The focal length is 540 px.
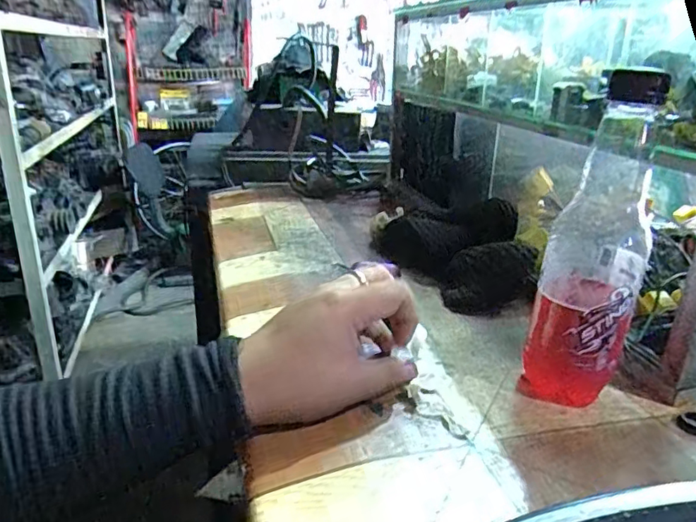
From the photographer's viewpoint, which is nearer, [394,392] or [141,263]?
[394,392]

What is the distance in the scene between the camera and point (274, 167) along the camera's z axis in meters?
0.888

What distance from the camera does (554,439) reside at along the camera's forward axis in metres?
0.311

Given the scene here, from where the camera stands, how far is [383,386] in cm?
32.3

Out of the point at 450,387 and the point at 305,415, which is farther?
the point at 450,387

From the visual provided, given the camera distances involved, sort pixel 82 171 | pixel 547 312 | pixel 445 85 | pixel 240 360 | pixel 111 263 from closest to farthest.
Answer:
pixel 240 360
pixel 547 312
pixel 445 85
pixel 82 171
pixel 111 263

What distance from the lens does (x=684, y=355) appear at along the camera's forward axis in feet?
1.114

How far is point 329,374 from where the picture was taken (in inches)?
12.08

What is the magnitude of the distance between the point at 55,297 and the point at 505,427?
167.3cm

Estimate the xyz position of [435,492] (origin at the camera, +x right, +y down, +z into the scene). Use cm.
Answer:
(4.3, 11.5, 26.7)

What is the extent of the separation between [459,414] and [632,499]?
0.133 m

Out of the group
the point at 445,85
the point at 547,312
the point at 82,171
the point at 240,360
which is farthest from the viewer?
the point at 82,171

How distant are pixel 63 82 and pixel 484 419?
8.606ft

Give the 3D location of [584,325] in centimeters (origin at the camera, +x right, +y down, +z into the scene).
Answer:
(13.8, 3.8, 31.7)

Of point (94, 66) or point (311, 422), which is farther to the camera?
point (94, 66)

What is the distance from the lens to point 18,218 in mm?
1443

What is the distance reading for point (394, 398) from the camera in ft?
1.104

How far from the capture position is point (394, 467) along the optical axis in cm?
28.1

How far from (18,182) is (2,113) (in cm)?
19.0

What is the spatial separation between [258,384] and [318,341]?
41 mm

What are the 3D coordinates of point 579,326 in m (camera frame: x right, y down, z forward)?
(0.136, 0.038, 0.318)

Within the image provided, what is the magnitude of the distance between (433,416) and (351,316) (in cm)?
7.9

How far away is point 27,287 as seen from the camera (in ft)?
4.583
